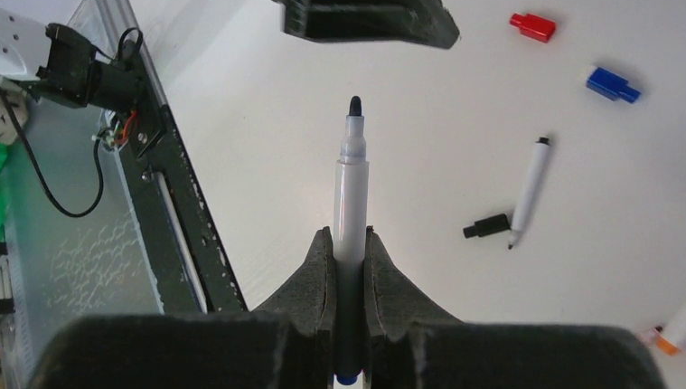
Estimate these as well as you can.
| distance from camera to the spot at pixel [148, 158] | 21.9 inches |
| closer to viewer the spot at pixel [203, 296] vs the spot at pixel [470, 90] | the spot at pixel [470, 90] |
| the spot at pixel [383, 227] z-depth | 13.8 inches |
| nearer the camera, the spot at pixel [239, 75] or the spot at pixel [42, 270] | the spot at pixel [239, 75] |
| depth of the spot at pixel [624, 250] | 9.9 inches |
